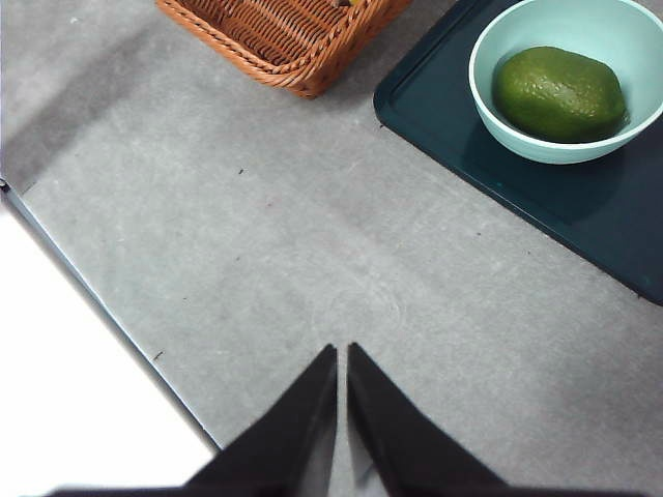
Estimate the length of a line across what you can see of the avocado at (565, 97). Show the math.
True span ≈ 8.5 cm
Edges: (492, 79), (626, 113)
Span in the image = √((626 − 492)² + (113 − 79)²) = 138 px
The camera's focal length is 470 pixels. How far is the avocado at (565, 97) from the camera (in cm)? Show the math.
Depth = focal length × true span / span in the image = 470 × 8.5 / 138 = 28.9 cm
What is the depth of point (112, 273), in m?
0.381
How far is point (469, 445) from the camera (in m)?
0.281
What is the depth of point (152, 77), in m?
0.445
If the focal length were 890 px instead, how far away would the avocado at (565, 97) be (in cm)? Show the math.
Depth = focal length × true span / span in the image = 890 × 8.5 / 138 = 54.8 cm
